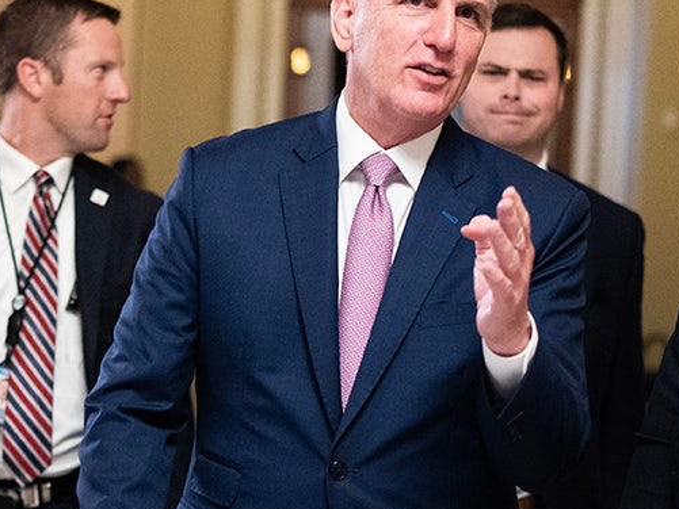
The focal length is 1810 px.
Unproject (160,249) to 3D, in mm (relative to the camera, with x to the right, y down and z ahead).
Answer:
(-256, -6, 2629)

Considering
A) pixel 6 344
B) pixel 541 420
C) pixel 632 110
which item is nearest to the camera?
pixel 541 420

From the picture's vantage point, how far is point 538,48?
413 centimetres

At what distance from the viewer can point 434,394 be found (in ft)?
8.16

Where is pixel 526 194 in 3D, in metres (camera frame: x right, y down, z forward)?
(0.27, -0.09, 2.60)

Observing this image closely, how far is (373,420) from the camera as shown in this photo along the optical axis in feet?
8.17

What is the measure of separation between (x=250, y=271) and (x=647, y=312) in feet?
38.0

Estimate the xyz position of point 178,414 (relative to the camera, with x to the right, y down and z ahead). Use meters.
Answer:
(-0.23, 0.23, 2.65)

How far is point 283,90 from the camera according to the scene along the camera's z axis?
14.2 meters

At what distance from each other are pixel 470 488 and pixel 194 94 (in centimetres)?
1180

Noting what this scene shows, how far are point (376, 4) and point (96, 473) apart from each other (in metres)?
0.76

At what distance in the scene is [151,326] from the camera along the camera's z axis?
8.48 ft

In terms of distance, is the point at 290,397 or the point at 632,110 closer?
the point at 290,397

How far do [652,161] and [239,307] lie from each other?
11.6 meters

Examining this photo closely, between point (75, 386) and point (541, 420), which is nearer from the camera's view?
point (541, 420)

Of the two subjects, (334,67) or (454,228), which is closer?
(454,228)

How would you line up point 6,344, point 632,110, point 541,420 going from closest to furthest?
point 541,420 < point 6,344 < point 632,110

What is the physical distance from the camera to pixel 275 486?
251 centimetres

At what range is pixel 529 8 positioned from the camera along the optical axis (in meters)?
4.25

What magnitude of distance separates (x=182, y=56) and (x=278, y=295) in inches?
467

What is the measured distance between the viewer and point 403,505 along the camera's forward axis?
8.21 feet

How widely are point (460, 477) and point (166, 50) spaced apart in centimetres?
1194

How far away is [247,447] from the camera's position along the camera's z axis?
99.9 inches
